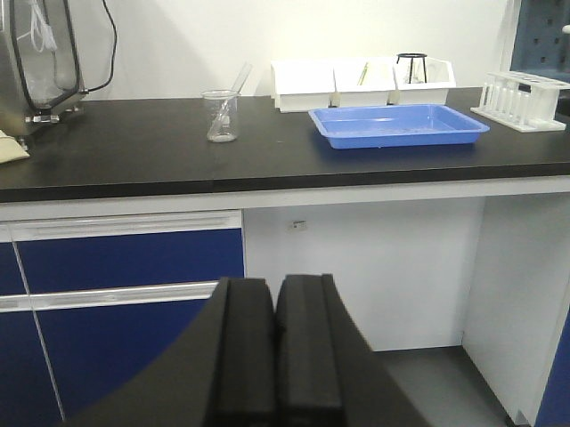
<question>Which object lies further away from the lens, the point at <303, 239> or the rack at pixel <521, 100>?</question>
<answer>the point at <303, 239></answer>
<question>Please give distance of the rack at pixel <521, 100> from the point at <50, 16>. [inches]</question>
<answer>44.3 in</answer>
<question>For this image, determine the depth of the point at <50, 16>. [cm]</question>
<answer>109.2 cm</answer>
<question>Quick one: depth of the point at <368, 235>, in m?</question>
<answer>1.219 m</answer>
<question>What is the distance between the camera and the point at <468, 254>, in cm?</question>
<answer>127.3 cm</answer>
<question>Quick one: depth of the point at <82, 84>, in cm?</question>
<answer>124.3 cm</answer>
